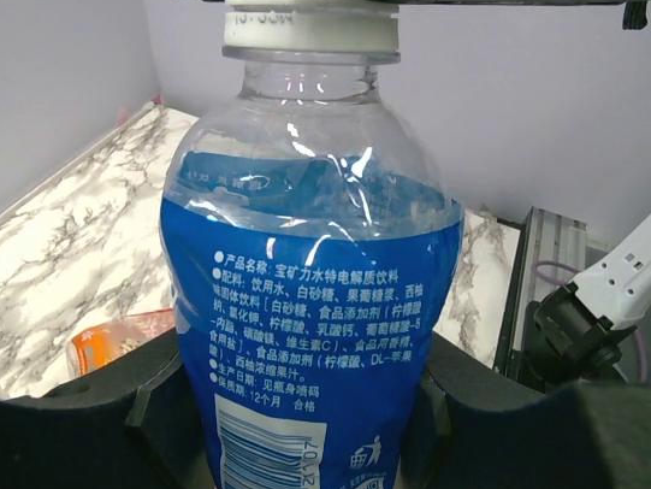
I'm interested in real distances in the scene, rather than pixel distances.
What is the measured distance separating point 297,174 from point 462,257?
2.235ft

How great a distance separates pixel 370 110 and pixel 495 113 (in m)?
0.707

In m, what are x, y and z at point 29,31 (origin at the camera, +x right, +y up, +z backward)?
(-0.407, 0.292, -0.640)

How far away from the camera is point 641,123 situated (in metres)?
0.650

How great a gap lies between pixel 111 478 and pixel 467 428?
0.045m

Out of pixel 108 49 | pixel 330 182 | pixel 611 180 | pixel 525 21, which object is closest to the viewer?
pixel 330 182

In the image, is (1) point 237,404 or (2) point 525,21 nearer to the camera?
(1) point 237,404

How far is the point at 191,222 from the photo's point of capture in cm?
7.9

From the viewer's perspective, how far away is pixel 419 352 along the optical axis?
0.277 feet

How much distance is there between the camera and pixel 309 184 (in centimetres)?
7.7

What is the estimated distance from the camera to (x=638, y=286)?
0.440 metres

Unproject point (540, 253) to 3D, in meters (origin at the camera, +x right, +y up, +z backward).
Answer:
(0.339, -0.014, -0.739)

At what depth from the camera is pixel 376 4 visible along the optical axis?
0.077 meters

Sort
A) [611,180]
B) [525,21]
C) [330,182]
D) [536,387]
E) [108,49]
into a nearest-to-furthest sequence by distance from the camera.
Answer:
1. [330,182]
2. [536,387]
3. [525,21]
4. [611,180]
5. [108,49]

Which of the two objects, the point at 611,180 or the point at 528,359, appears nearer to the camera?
the point at 528,359

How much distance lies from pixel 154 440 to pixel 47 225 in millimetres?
720

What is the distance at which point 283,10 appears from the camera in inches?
2.96

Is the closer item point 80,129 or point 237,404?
point 237,404

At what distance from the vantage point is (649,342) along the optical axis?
25.32 inches

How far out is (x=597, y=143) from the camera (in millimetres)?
693

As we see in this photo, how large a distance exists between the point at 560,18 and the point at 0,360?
80.4 cm

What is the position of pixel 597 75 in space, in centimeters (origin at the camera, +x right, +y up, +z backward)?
(37.0, 23.0, -63.2)

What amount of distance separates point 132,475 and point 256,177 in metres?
0.047
